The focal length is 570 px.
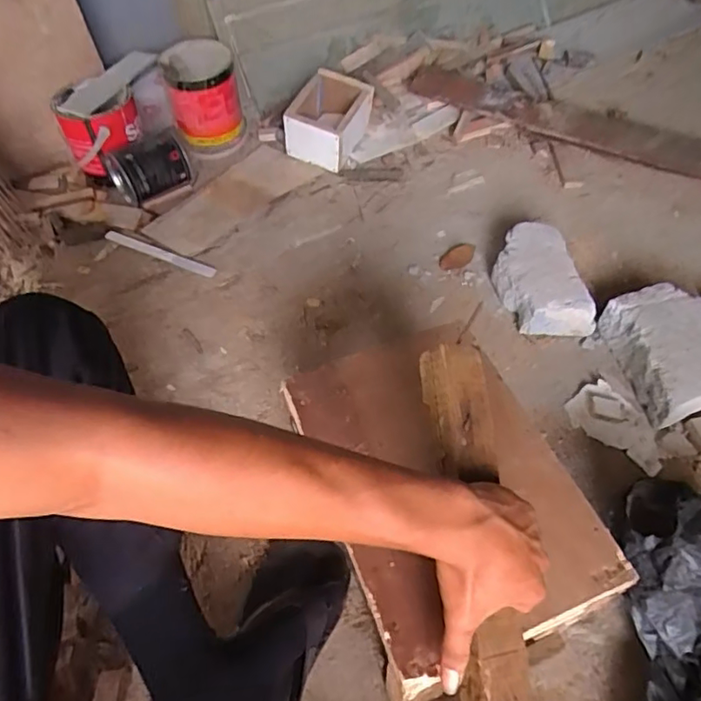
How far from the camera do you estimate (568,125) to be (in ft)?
4.135

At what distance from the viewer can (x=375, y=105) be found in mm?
1278

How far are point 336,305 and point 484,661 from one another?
665mm

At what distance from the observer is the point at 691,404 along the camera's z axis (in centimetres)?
78.8

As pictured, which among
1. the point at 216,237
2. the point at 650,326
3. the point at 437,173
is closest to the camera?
the point at 650,326

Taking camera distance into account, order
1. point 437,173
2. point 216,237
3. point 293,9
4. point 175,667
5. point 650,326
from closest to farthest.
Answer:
point 175,667
point 650,326
point 216,237
point 437,173
point 293,9

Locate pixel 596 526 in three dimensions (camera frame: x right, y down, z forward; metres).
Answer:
(0.224, 0.161, 0.524)

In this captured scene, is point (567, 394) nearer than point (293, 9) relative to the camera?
Yes

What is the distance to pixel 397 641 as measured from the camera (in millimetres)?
467

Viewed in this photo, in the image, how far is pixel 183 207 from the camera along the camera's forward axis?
1.134 m

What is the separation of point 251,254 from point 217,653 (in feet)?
2.324

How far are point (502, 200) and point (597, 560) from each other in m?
0.803

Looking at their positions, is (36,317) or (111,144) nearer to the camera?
(36,317)

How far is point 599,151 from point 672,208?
0.609 feet

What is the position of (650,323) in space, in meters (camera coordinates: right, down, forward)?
(0.448, -0.041, 0.857)

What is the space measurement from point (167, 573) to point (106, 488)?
311mm

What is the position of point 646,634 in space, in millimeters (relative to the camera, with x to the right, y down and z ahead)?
(324, 311, 627)

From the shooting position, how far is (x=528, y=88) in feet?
4.255

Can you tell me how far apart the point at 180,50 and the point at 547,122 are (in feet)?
2.646

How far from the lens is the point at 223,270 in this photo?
3.507ft

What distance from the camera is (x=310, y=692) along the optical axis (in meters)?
0.626

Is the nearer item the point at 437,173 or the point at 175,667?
the point at 175,667

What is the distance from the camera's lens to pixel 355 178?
1.180m
